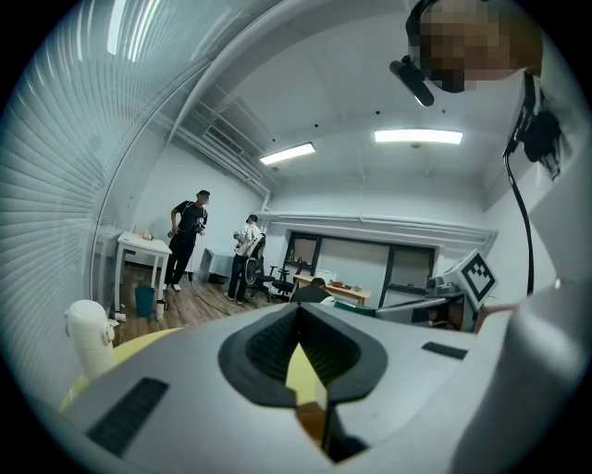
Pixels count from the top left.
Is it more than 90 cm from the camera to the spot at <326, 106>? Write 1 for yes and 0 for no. 1
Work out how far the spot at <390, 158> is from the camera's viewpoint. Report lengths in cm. 222
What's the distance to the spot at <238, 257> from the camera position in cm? 243
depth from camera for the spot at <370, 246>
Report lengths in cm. 280
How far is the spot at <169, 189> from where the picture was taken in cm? 208
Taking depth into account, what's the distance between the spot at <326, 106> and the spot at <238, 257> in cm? 297
